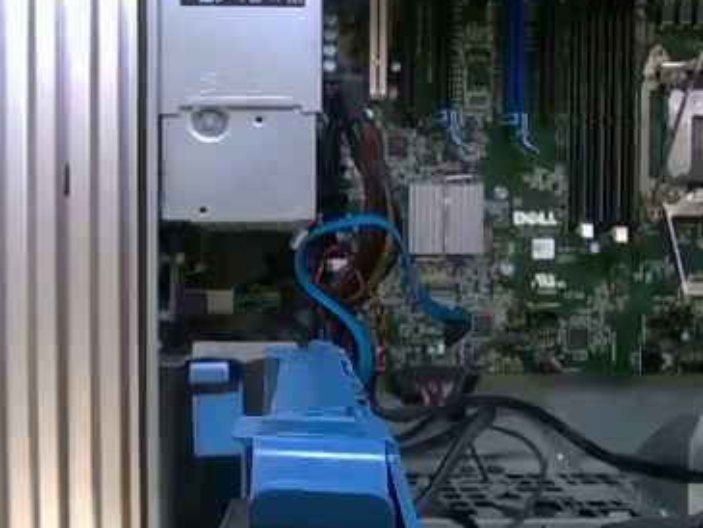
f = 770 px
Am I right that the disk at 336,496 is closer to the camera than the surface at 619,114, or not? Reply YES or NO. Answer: YES
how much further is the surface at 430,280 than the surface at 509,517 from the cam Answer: Approximately 67mm
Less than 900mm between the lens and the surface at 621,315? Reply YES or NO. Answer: YES
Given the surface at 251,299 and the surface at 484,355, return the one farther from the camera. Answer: The surface at 484,355
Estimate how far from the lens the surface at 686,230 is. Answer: Approximately 489mm
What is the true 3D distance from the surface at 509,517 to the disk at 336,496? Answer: Approximately 315mm
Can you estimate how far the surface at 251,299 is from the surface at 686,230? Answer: Approximately 273mm
